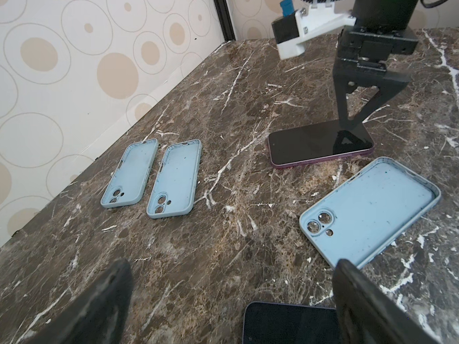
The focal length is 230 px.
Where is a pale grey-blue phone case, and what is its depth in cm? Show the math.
Location: (366, 212)
Endpoints: (318, 251), (416, 173)
Apparent size = √((416 - 318)² + (251 - 173)²) = 125 px
Physical size ≈ 15.3 cm
Depth = focal length × physical size / apparent size = 230 × 15.3 / 125 = 28.2 cm
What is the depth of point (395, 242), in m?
0.24
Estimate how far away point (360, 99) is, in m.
0.40
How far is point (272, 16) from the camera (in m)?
0.72
